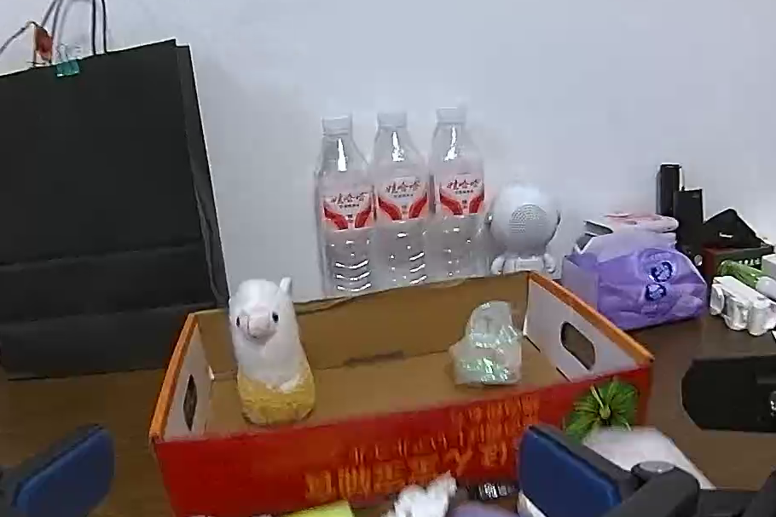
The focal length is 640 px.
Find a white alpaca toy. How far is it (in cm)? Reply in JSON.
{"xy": [268, 350], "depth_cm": 45.6}
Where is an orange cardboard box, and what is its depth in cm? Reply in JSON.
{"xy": [405, 456], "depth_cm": 37.0}
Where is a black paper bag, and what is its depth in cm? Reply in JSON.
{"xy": [89, 213], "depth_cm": 59.5}
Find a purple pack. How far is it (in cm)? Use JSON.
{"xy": [636, 281], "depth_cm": 57.7}
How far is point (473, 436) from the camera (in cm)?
37.0
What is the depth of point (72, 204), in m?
0.593
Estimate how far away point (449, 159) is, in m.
0.673
